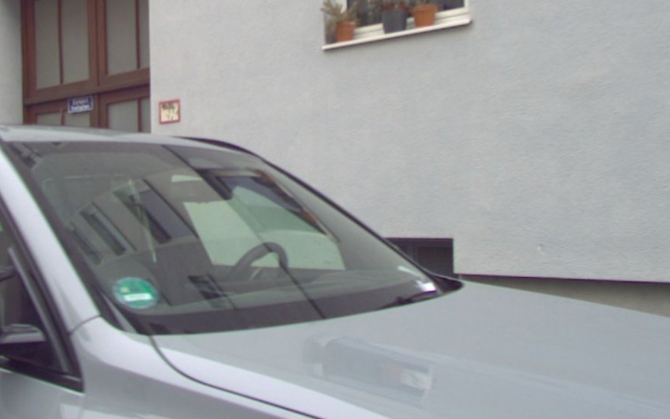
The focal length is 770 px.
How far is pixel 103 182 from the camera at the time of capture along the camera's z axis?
5.92 ft

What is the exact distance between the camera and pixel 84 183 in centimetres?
172

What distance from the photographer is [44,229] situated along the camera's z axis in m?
2.61

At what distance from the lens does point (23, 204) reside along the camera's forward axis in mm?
2448

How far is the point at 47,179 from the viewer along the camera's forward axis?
1.68 m

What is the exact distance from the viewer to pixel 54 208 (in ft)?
8.46

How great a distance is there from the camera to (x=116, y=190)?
1805 mm

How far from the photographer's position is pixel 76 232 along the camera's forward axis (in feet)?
9.33

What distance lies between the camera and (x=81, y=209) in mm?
2711
